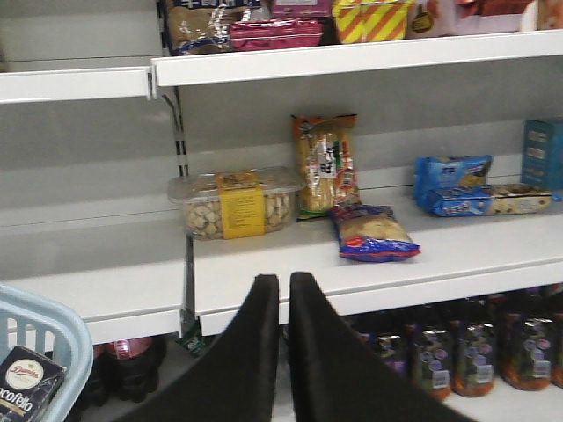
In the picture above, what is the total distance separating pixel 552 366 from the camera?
0.76 m

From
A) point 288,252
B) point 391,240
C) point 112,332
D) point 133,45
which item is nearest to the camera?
point 112,332

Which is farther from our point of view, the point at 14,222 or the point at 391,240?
the point at 14,222

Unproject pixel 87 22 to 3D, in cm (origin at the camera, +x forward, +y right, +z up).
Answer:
(75.9, -33.6, 30.7)

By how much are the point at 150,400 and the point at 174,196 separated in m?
0.71

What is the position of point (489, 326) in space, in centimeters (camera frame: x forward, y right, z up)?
(74.2, 35.3, -21.7)

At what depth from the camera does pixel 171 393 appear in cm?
6.5

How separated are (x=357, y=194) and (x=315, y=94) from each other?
216 millimetres

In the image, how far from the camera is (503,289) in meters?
0.64

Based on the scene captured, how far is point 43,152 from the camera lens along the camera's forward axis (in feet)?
2.67

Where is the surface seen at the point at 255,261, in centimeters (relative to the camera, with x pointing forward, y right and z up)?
(68.5, -4.0, -10.0)

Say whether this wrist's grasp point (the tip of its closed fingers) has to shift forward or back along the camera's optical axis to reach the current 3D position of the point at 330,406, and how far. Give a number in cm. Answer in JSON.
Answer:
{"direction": "back", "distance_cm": 6.0}

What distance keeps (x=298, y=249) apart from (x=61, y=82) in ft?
1.38

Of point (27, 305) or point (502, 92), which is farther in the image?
point (502, 92)

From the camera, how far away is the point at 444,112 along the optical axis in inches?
35.89

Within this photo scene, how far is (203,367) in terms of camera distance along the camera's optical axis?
0.240ft

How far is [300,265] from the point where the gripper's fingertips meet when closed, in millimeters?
551

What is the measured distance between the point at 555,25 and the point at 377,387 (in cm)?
69.1

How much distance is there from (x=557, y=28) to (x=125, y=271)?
28.15 inches

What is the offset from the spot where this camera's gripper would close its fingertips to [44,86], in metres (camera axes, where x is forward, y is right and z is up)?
(0.344, -0.251, 0.149)

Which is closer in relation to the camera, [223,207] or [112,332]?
[112,332]

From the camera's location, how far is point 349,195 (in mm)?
840

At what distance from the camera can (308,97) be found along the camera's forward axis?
86.0 cm

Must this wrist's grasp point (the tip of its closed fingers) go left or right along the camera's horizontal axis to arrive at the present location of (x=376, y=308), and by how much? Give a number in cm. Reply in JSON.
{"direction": "right", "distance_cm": 13.2}

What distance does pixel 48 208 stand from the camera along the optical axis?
0.84 metres

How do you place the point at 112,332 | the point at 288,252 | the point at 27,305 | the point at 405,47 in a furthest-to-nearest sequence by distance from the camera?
the point at 288,252 > the point at 112,332 > the point at 405,47 > the point at 27,305

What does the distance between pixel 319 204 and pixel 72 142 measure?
0.48m
